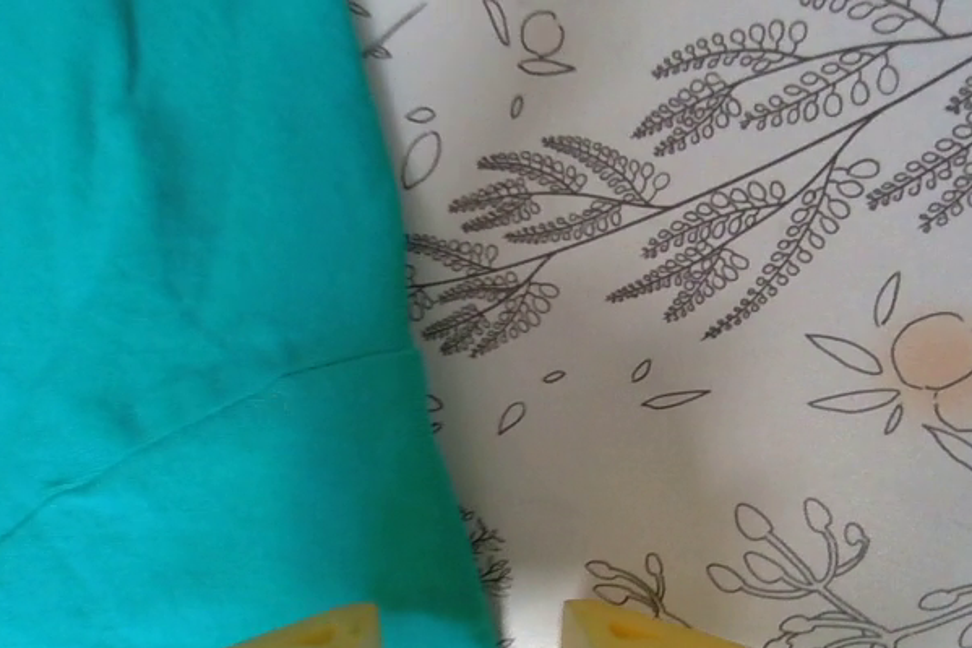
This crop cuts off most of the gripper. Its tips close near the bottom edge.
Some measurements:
The gap between the jaw tips and the teal t-shirt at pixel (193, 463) is about 5.3 cm.
